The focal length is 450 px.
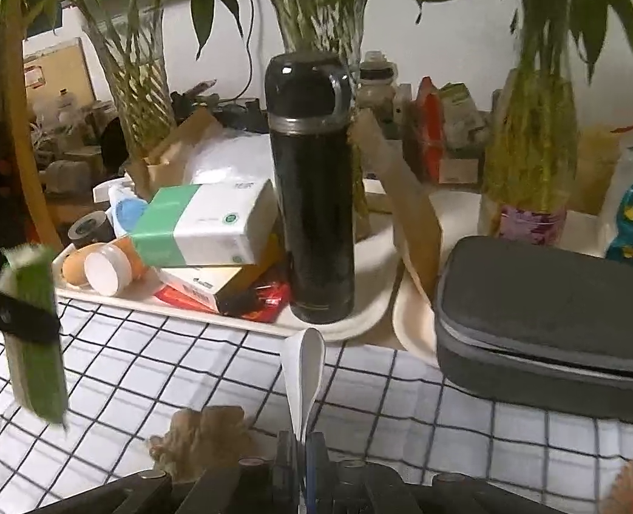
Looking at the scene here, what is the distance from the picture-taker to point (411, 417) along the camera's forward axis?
33.3cm

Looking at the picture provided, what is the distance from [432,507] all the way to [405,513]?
10 mm

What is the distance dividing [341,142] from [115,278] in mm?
279

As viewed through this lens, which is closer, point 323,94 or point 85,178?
point 323,94

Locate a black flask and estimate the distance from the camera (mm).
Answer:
(311, 191), 353 mm

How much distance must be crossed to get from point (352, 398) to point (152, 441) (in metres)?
0.163

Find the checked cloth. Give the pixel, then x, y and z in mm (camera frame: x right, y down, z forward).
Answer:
(160, 374), at (-143, 104, 389)

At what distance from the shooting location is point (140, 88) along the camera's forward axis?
528 mm

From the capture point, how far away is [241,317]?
43.4 centimetres

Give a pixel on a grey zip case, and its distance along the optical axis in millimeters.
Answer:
(555,319), 301 millimeters

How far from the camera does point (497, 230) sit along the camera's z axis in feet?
1.567

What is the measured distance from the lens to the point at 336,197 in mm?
358

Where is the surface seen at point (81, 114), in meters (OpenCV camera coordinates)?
(-0.626, -0.411, 1.084)

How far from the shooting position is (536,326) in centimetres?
29.7

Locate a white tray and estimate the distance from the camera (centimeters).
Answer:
(367, 315), 41.6 centimeters

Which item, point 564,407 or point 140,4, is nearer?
point 564,407

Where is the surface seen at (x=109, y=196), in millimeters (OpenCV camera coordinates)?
(-300, -97, 620)

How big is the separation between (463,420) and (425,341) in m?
0.085

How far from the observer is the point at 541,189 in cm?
43.8

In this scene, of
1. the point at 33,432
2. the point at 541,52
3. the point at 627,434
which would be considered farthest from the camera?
the point at 541,52

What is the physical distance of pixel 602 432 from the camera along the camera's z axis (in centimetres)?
29.8
